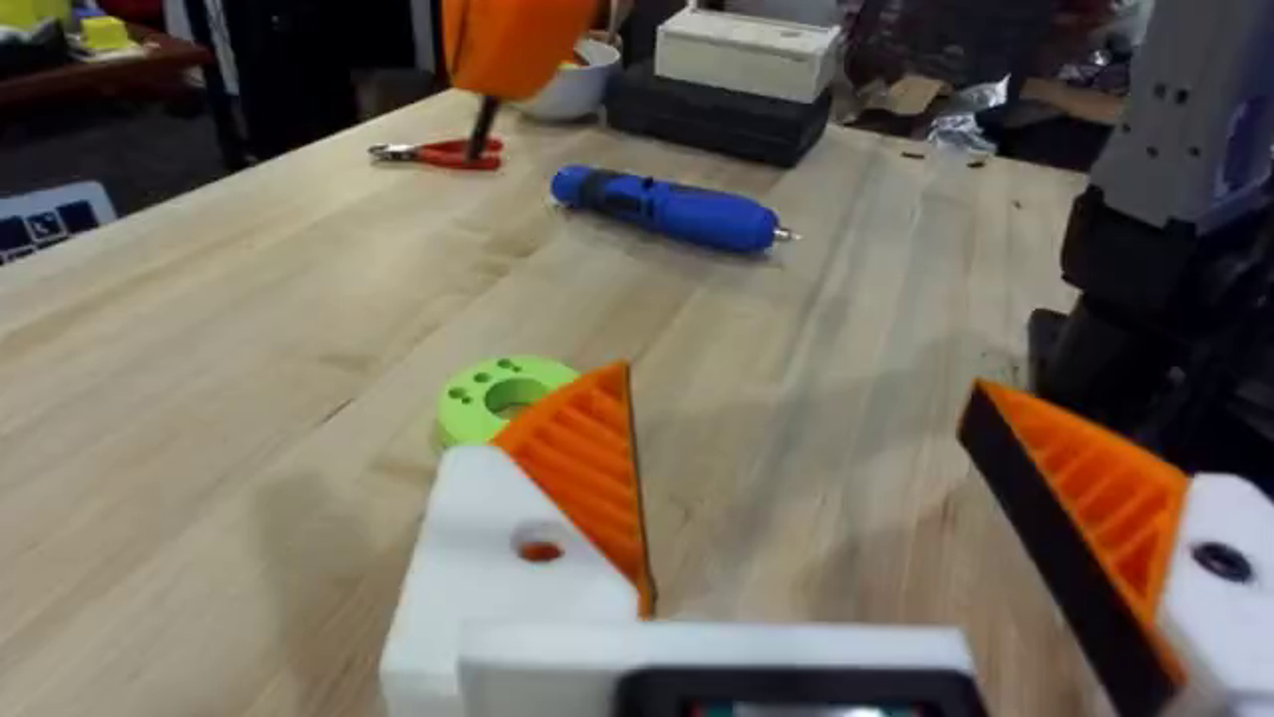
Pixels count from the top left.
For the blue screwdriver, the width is 4.1 centimetres.
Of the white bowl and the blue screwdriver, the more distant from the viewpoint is the white bowl.
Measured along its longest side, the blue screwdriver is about 22.5 centimetres.
